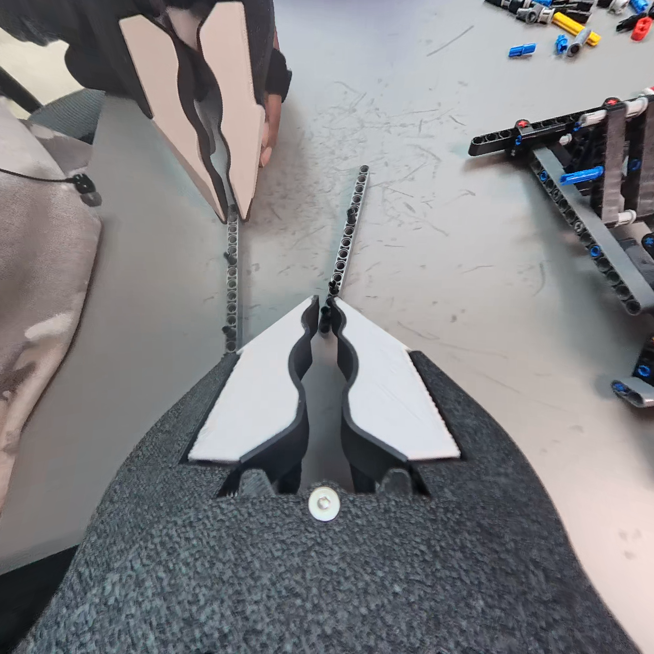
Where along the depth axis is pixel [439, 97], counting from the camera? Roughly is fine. 8in
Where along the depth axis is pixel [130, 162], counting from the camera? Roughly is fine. 9in
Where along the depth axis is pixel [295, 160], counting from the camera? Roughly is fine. 8in
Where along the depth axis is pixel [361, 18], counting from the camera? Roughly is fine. 9in
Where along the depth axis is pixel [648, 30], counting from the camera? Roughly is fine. 7in
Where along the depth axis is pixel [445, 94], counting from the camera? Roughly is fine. 8in
